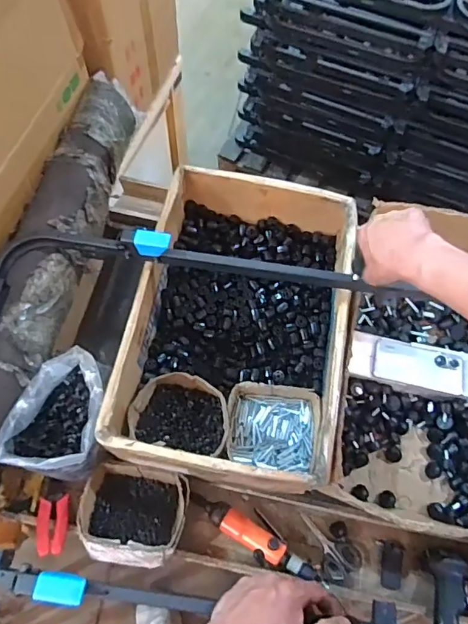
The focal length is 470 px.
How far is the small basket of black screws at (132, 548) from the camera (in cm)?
77.4
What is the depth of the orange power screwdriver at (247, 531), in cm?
81.4
